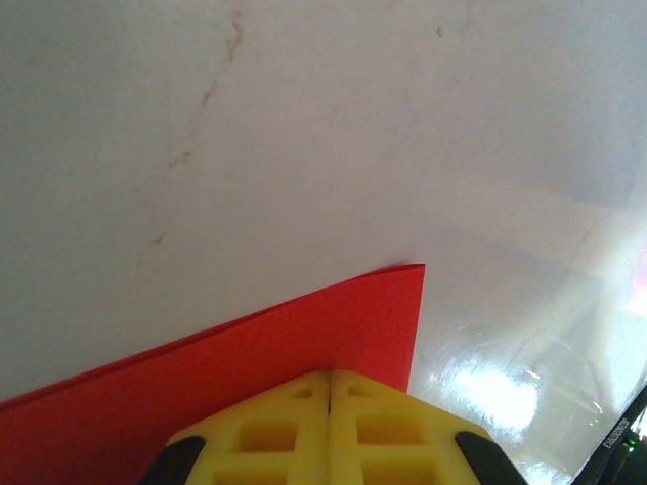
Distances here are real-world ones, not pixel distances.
How far are the spot at <30, 25> and the spot at <604, 158> from each other? Answer: approx. 17.4 centimeters
please estimate depth for the spot at <552, 391> Answer: approx. 21.3 centimeters
In this image, which is closer: the spot at <226, 366> or the spot at <30, 25>? Answer: the spot at <30, 25>
Work out whether the spot at <559, 381> or the spot at <586, 267> is the more distant one. Answer: the spot at <559, 381>
Based on this photo, what's the distance between the spot at <586, 267> and the spot at <552, 391>? Answer: approx. 7.7 centimeters
Relative to the spot at <211, 37>, how far back does the spot at <604, 158> sit? Answer: approx. 9.6 centimeters
